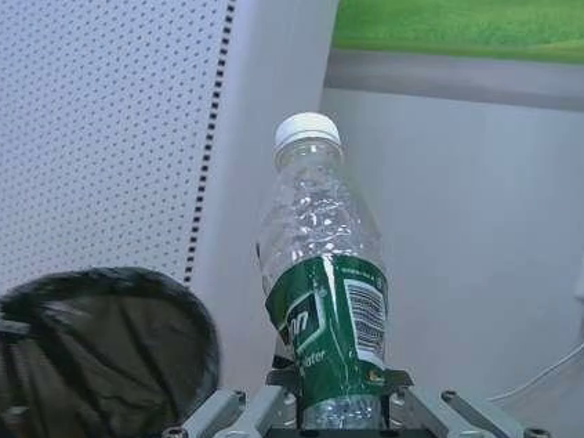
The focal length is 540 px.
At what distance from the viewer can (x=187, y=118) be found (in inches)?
29.29

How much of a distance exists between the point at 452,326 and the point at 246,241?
0.52m

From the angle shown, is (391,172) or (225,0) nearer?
(225,0)

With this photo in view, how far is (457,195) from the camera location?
1.10 meters

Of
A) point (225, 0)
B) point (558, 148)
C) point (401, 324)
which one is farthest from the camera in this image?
point (401, 324)

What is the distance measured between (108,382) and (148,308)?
83mm

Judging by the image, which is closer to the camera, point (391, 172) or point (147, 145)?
point (147, 145)

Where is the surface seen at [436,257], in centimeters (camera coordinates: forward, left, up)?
(111.1, -30.1, -8.1)

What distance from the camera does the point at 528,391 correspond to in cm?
102.2

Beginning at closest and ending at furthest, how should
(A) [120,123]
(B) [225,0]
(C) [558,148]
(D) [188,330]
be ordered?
(D) [188,330] < (B) [225,0] < (A) [120,123] < (C) [558,148]

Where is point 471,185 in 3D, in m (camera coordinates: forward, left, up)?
(1.085, -0.362, 0.066)

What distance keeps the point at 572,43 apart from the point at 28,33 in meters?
0.95

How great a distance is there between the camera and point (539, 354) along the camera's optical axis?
3.331ft

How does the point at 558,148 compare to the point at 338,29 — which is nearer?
the point at 558,148

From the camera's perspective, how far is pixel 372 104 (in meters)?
1.18

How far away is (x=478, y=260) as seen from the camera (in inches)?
42.25

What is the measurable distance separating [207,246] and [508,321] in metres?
0.64

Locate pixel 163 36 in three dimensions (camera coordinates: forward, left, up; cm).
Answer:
(76.4, 17.5, 24.9)

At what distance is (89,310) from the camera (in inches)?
20.05

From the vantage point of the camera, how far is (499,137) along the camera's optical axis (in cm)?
106.2

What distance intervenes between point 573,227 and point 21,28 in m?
1.02

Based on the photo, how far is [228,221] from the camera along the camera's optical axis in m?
0.76

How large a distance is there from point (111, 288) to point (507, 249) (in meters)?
0.80
